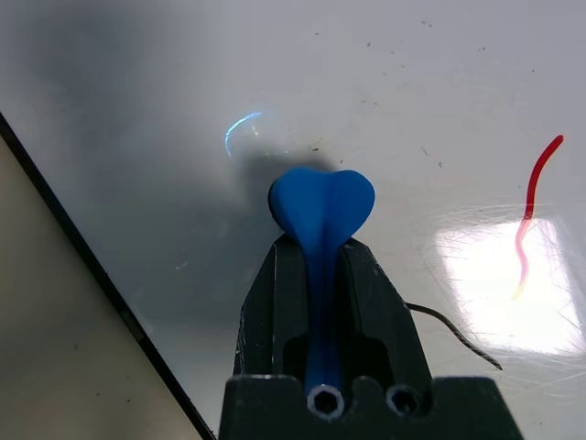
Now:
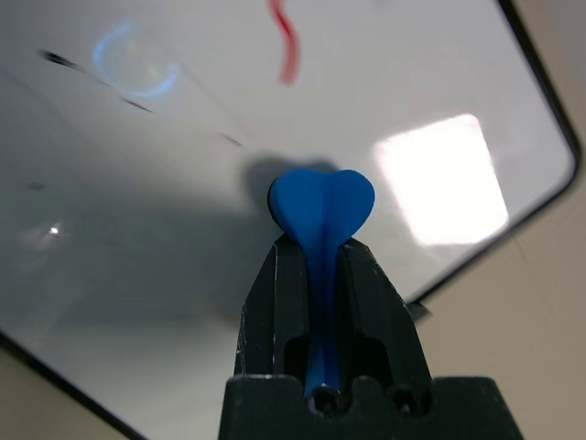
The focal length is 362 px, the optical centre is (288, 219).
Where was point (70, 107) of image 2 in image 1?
hidden
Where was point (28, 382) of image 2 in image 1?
out of view
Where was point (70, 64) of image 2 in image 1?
hidden
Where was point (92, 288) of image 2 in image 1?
hidden
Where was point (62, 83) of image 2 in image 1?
hidden
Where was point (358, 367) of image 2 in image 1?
on the gripper
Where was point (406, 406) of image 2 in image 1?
on the gripper
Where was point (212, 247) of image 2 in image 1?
hidden
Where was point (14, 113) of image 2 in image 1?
hidden
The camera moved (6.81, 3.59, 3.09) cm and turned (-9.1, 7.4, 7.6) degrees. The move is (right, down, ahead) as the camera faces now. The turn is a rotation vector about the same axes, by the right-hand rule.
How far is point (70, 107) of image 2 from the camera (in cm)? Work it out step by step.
Same point in image 1: hidden, so can't triangulate
Estimated depth ≈ 11.1 cm
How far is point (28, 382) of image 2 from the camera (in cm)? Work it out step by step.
Same point in image 1: out of view, so can't triangulate
Estimated depth ≈ 12.4 cm
